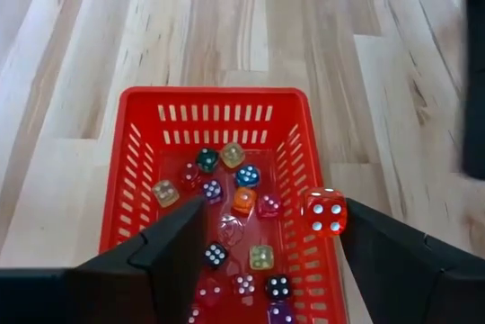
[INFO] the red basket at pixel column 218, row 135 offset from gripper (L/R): left by 0.03 metres
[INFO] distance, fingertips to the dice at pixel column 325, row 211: 0.02 metres
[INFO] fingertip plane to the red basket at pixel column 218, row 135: 0.11 metres
